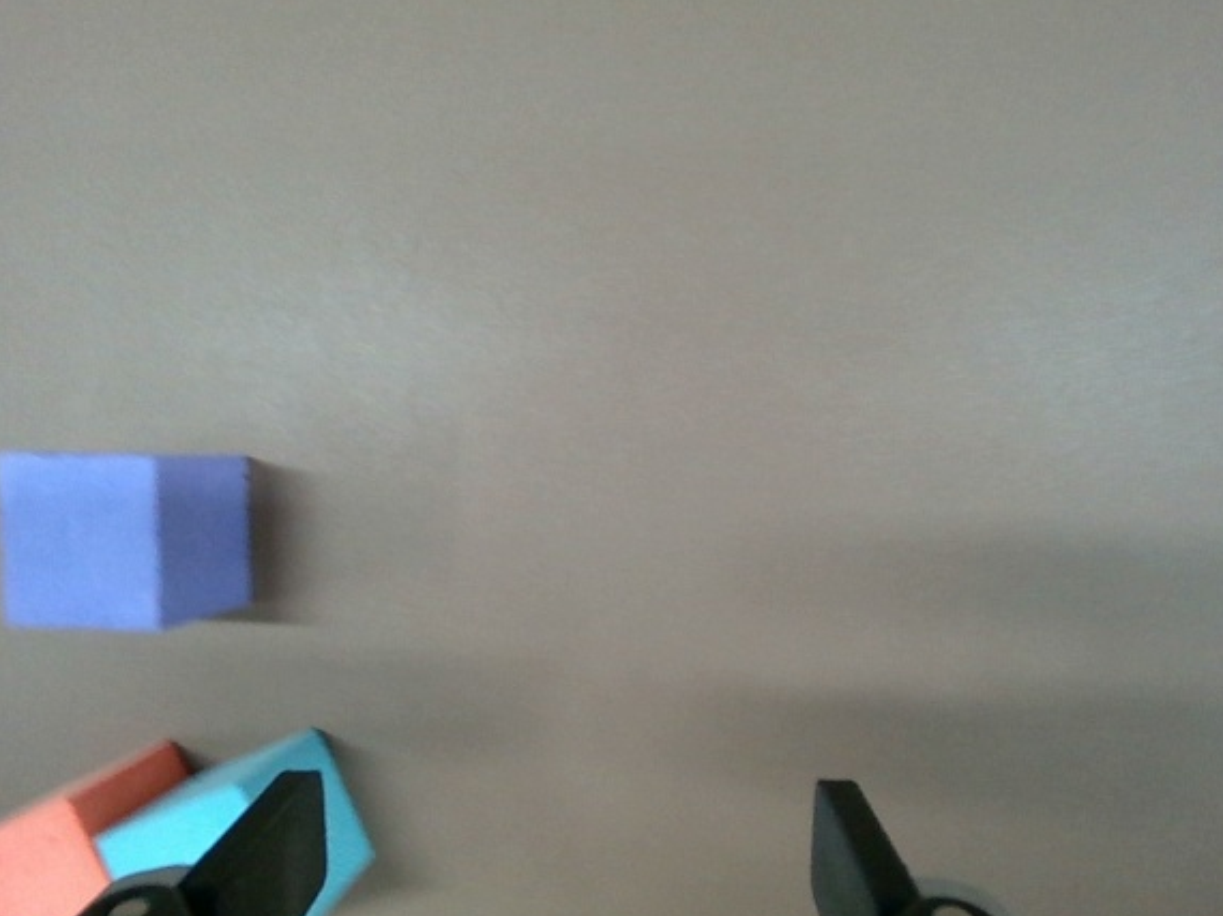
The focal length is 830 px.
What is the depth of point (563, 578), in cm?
33.2
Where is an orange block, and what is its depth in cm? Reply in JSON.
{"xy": [31, 872], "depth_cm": 30.1}
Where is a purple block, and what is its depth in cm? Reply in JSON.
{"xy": [116, 541], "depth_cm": 28.7}
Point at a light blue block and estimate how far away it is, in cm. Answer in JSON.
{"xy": [174, 831], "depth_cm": 29.3}
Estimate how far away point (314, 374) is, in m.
0.335
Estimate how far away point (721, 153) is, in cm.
31.3
